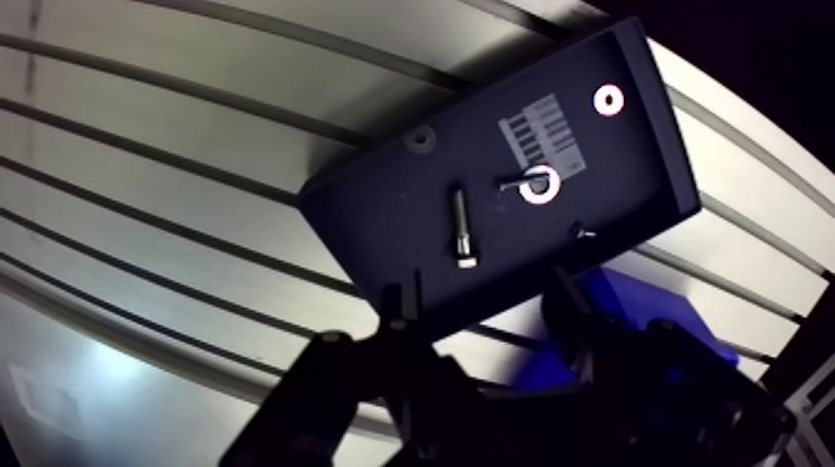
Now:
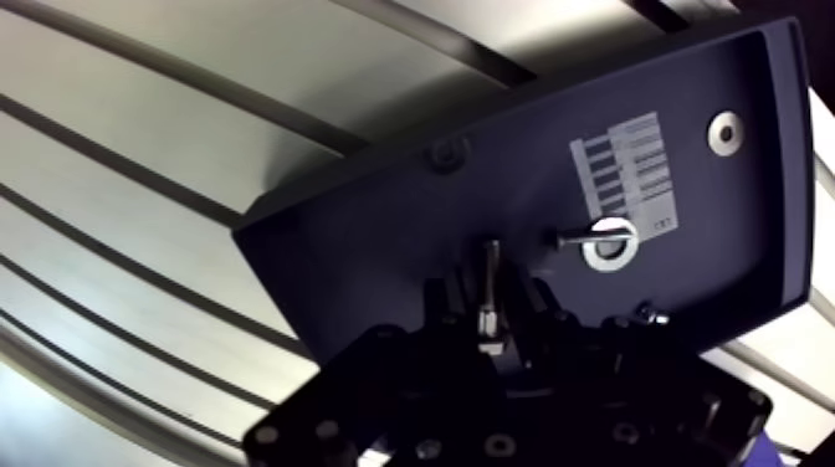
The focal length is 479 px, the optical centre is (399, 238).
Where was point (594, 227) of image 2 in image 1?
[525, 174]
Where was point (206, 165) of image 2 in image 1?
[267, 164]
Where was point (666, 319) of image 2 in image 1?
[594, 234]
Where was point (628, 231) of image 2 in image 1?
[549, 174]
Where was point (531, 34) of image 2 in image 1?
[464, 57]
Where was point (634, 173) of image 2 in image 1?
[546, 135]
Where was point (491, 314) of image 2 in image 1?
[465, 239]
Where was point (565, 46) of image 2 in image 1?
[488, 61]
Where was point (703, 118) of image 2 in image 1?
[589, 92]
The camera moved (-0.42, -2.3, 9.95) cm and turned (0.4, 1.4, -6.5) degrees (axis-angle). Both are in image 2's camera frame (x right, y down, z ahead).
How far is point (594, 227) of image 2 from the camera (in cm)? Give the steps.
In image 1: (525, 174)
Lens distortion: too large to triangulate
Depth by eye ≈ 17.2 cm
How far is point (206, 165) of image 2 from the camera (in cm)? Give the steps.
In image 1: (267, 164)
Lens distortion: too large to triangulate
Depth by eye ≈ 17.8 cm
